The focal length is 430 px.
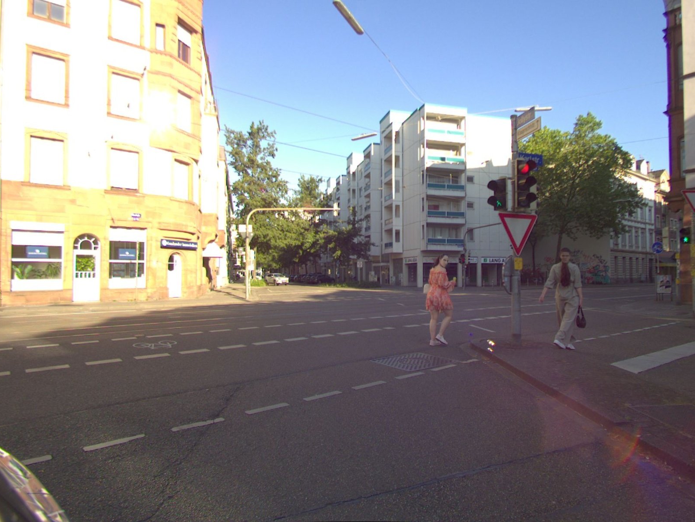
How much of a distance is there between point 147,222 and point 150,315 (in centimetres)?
724

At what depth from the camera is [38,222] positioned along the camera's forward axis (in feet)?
62.8

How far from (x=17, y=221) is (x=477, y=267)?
129ft

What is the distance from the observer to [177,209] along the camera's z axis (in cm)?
2270

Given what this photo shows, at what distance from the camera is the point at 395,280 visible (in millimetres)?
51954

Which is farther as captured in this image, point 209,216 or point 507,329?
point 209,216

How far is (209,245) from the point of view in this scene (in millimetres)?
28743

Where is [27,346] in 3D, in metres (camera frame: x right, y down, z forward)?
(-6.14, 1.61, 8.59)

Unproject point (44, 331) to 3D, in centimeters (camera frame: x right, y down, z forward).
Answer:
(-767, 174, 1131)

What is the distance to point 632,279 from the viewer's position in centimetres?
5776

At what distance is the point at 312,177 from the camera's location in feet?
244

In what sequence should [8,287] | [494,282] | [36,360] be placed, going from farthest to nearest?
[494,282], [8,287], [36,360]

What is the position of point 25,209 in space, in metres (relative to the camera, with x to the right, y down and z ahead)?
(-13.61, -2.11, 18.90)

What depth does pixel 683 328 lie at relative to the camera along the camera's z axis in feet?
38.0

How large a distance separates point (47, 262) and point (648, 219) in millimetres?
71043

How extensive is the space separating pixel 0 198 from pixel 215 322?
12.1m

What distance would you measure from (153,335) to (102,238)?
41.4ft

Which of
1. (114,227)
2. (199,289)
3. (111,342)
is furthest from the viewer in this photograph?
(199,289)

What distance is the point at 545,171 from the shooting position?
49.6 meters

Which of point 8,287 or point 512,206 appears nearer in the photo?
point 8,287

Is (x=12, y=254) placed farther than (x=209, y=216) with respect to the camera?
No

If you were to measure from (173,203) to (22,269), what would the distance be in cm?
885

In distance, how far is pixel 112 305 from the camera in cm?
2004
